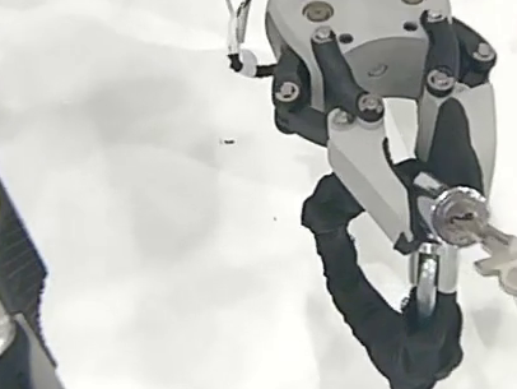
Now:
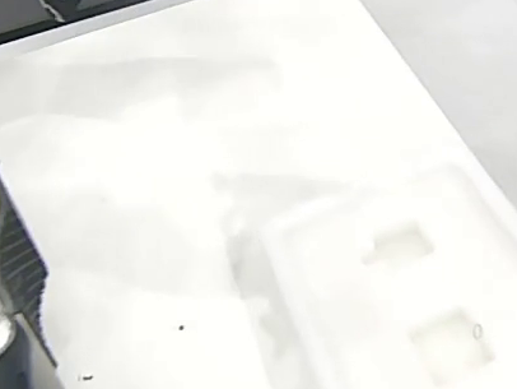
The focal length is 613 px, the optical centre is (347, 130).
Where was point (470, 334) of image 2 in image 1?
out of view
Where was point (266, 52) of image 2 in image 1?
out of view
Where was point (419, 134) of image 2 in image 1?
out of view
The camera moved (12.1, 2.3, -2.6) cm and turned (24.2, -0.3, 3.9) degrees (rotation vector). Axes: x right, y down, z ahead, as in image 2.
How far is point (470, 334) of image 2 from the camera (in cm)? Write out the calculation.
In image 1: out of view, so can't triangulate
Estimated depth ≈ 44.4 cm
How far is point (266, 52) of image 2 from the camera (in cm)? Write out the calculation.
In image 1: out of view, so can't triangulate
Estimated depth ≈ 73.1 cm
